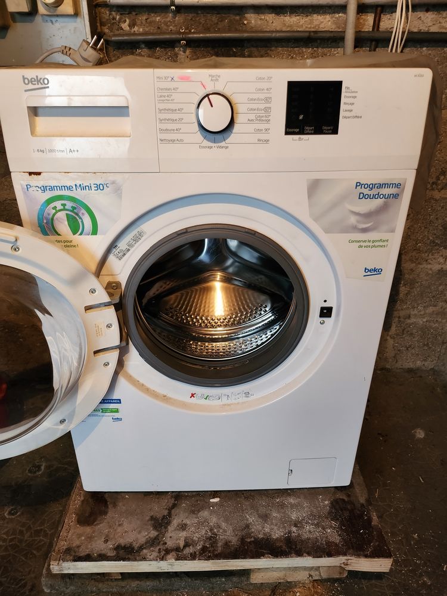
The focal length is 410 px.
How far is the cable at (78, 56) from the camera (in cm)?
67.7
